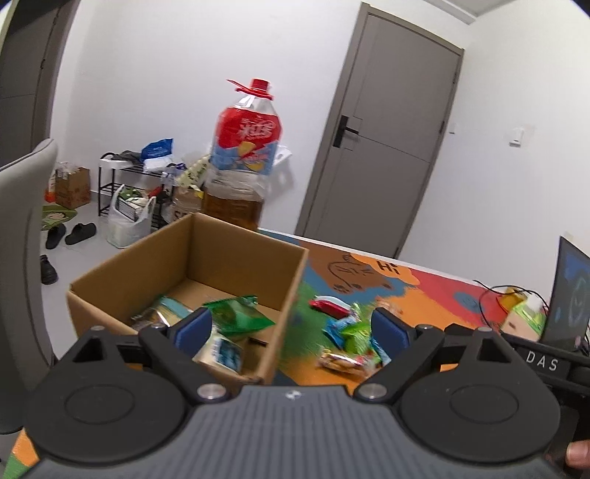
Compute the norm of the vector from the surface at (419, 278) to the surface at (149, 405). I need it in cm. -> The estimated distance from the surface at (149, 405) to the surface at (419, 278) is 62.1 cm.
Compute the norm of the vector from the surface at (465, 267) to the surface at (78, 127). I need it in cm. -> The estimated distance from the surface at (78, 127) to the surface at (465, 267) is 309.2 cm.
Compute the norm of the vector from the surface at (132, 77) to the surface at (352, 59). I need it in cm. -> The estimated distance from the surface at (352, 59) to the surface at (132, 77) is 166.0 cm.
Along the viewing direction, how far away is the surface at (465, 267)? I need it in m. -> The camera sees the surface at (465, 267) at a depth of 1.281 m.
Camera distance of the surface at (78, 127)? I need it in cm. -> The depth of the surface at (78, 127) is 170.2 cm.
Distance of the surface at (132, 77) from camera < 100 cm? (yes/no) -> No
